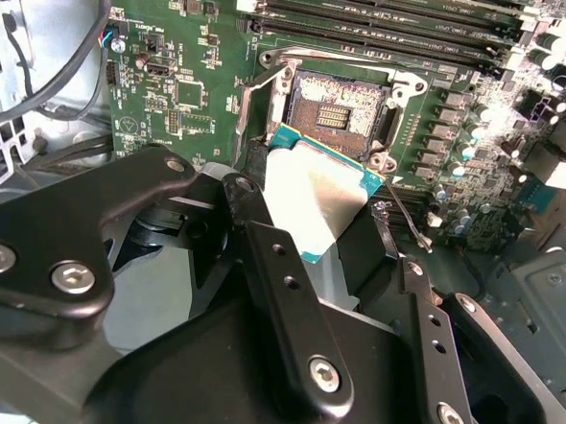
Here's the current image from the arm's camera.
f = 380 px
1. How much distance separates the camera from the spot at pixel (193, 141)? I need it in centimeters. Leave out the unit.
25.7
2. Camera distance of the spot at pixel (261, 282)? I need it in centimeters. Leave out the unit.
7.8
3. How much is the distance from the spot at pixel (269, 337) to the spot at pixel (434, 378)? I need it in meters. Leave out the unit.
0.035
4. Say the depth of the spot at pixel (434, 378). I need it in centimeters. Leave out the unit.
7.5
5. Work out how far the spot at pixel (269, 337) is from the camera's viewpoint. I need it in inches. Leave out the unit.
2.7
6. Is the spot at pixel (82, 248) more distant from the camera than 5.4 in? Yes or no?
no
